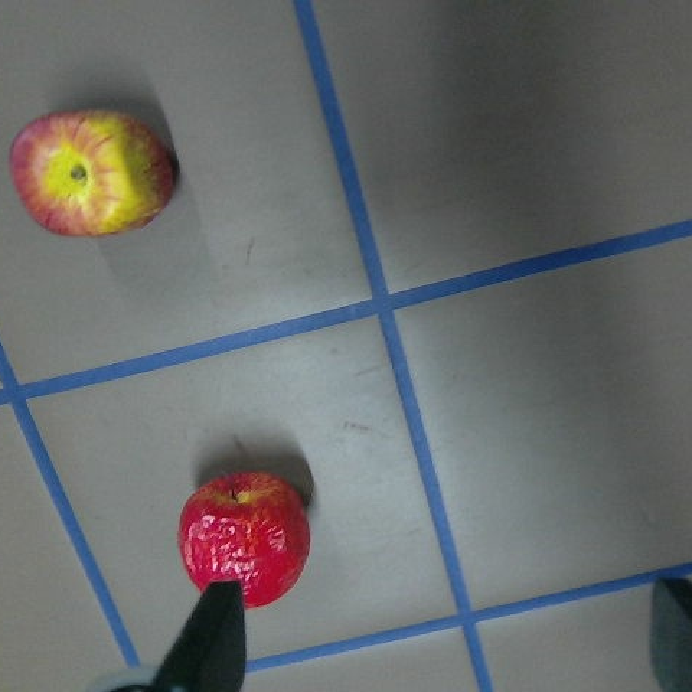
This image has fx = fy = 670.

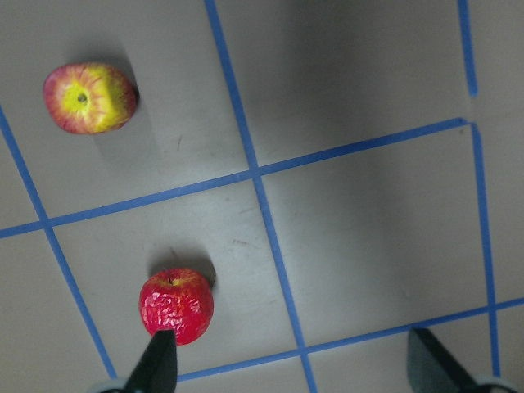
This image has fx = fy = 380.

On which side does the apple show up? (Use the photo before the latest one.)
left
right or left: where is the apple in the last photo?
left
